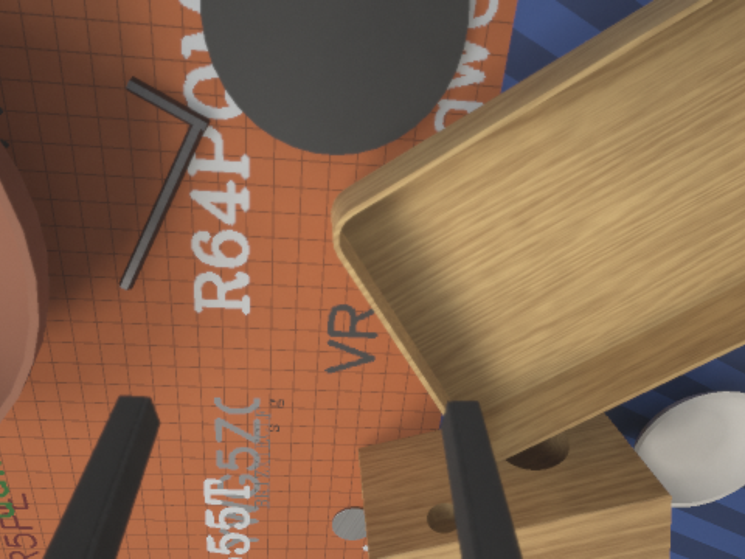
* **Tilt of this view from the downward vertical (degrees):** 24°
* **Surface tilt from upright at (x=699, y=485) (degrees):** 46°
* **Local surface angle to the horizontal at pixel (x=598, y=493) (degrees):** 90°
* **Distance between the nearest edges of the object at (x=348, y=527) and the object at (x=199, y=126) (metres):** 0.172 meters
